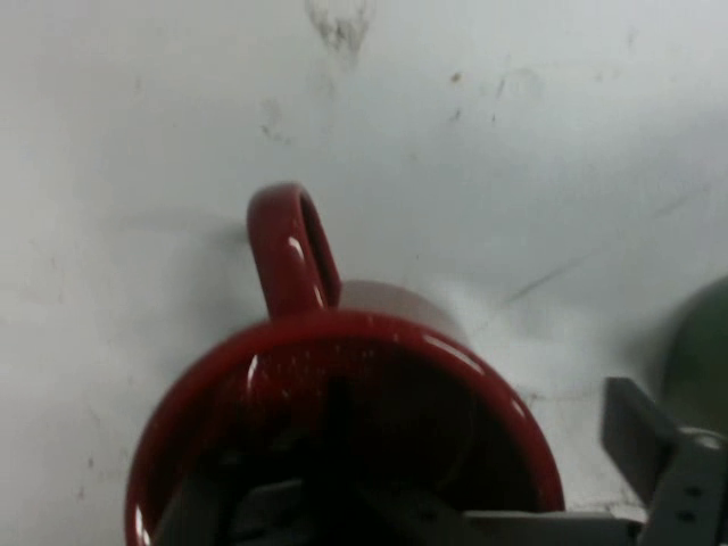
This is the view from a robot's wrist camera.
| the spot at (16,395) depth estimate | 249 millimeters |
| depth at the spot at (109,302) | 243 millimeters |
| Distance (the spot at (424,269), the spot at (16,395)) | 153 millimeters |
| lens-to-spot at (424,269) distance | 237 millimeters |
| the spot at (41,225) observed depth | 239 millimeters |
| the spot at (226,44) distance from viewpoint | 228 millimeters |
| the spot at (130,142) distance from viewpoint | 234 millimeters |
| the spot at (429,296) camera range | 238 millimeters |
